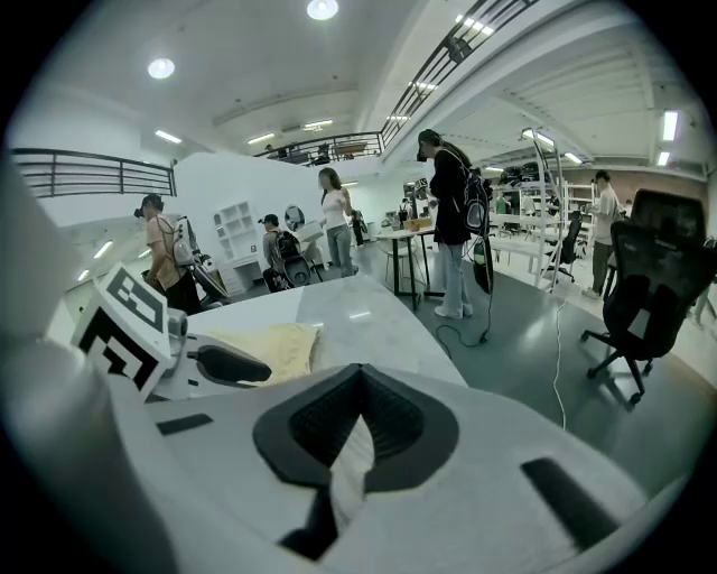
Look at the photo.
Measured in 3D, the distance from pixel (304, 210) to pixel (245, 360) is 3.84 meters.
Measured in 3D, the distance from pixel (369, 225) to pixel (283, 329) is 5.97 meters.
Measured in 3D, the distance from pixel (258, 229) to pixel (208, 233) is 1.29 meters.
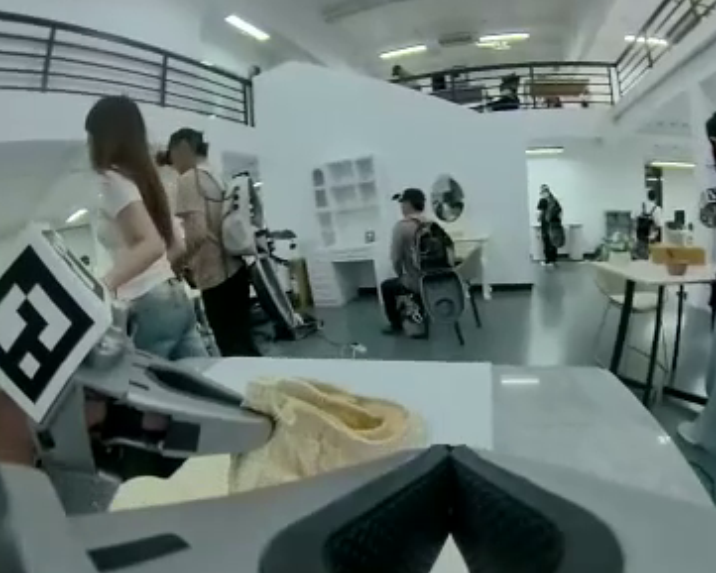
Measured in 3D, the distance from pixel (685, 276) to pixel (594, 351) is 1.14 meters.
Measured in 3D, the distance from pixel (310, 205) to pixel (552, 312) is 3.48 meters.
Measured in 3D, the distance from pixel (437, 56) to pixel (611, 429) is 9.10 meters.
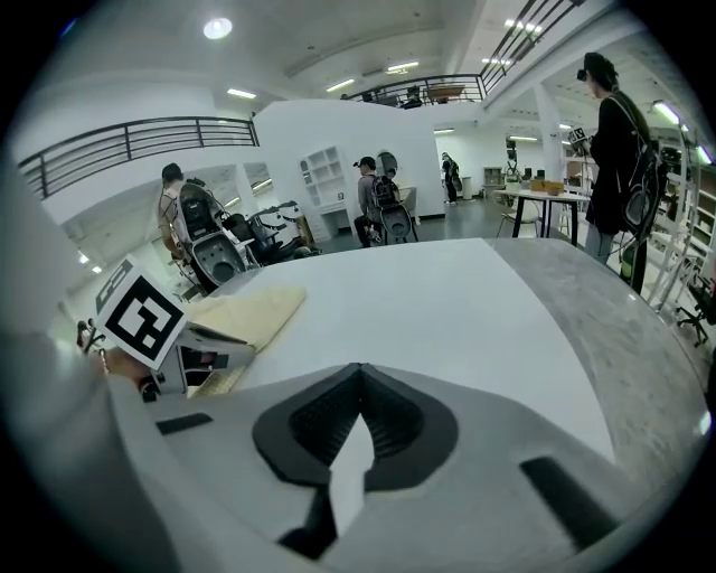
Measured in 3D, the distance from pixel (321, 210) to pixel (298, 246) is 0.93 meters.
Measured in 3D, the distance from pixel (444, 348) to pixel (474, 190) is 6.15 meters.
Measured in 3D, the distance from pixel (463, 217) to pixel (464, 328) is 3.75 meters.
